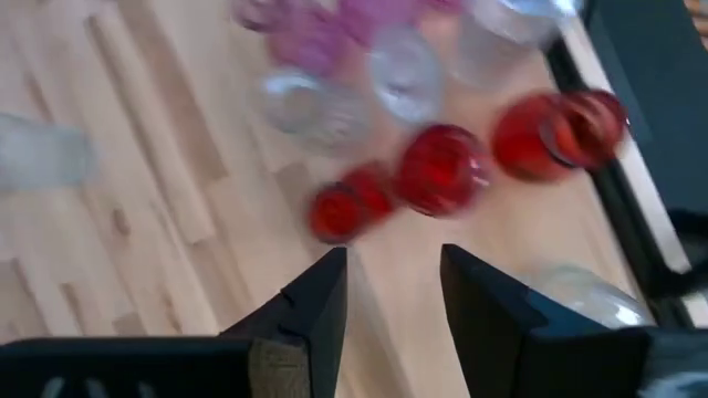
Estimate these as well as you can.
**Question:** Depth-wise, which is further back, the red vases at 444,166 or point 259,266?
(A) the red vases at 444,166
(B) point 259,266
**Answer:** B

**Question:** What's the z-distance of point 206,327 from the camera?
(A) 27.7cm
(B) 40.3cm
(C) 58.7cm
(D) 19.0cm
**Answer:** B

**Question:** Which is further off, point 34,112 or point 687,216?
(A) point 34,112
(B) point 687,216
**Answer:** A

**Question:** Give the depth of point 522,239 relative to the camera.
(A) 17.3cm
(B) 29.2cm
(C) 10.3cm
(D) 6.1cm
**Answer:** B

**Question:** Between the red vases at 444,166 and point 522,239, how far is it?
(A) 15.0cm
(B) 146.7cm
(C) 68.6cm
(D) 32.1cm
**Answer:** A

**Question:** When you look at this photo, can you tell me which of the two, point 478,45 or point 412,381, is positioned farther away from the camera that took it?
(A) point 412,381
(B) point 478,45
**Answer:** A

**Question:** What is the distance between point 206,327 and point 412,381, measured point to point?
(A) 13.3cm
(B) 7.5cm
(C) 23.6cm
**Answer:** C

